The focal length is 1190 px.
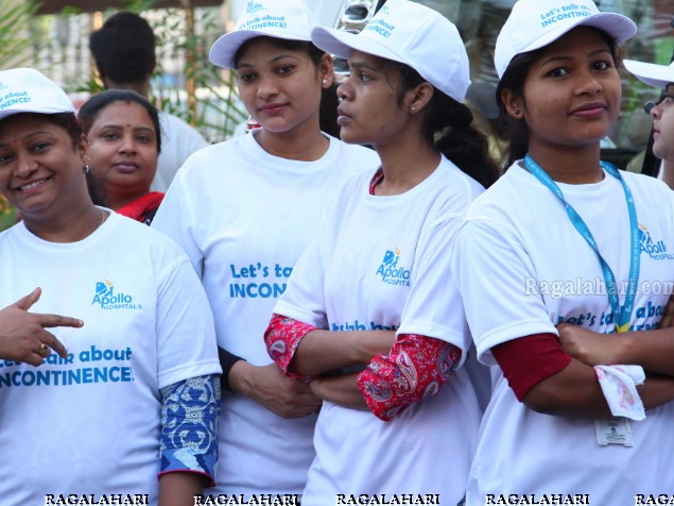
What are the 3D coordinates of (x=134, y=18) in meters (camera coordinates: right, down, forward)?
(-1.03, -1.19, 5.99)

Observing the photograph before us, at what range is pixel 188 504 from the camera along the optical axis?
10.7ft

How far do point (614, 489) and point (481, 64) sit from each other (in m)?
2.45

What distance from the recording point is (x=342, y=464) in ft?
10.3

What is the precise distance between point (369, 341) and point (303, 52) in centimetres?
107

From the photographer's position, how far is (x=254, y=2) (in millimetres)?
3783

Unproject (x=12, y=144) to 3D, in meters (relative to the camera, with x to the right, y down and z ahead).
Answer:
(-0.94, -0.31, 3.37)

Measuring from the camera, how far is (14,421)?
3200 mm

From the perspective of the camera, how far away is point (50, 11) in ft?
38.8

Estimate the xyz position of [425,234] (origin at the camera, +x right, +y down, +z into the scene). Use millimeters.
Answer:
(229, -48, 3123)

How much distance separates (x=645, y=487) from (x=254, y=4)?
191 cm

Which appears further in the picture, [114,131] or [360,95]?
[114,131]

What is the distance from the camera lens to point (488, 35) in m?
4.92

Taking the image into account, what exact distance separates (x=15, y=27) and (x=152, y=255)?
6.05 meters

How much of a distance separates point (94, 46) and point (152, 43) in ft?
0.97

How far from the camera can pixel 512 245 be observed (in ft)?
9.57

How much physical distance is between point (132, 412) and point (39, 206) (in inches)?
25.2

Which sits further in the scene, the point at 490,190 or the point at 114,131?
the point at 114,131

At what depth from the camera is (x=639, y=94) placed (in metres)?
4.69

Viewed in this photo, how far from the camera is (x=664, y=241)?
121 inches
